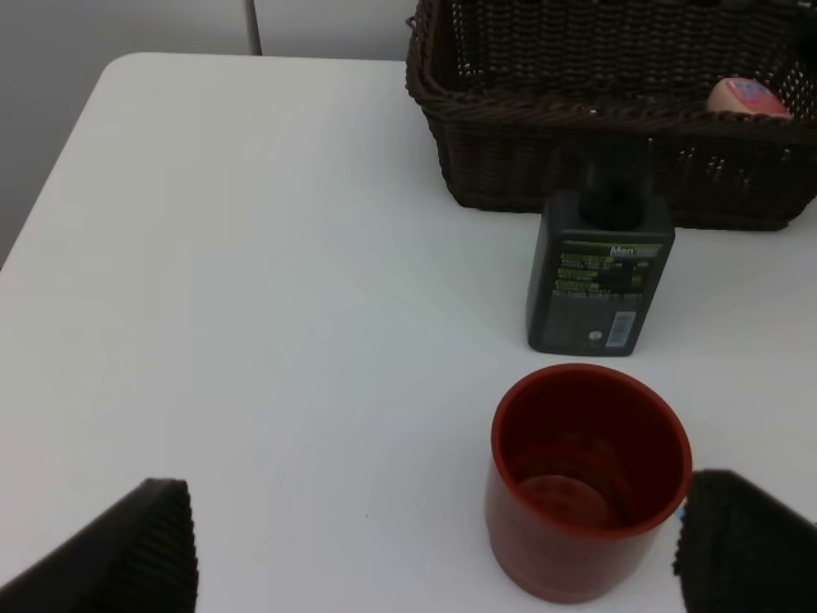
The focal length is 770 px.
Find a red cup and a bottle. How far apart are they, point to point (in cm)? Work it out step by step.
Red cup: at (591, 469), depth ~ 40.4 cm
Bottle: at (605, 233), depth ~ 39.8 cm
Offset in the image plane ~ 12.2 cm
Depth offset = 40.4 - 39.8 = 0.6 cm
Total distance = sqrt(offset in the image plane**2 + depth offset**2) = sqrt(12.2**2 + 0.6**2) = 12.2 cm
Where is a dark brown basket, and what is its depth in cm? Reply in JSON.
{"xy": [515, 79], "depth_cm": 63.5}
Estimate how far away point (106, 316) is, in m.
0.489
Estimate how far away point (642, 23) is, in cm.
60.8
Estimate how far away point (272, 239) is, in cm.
53.4
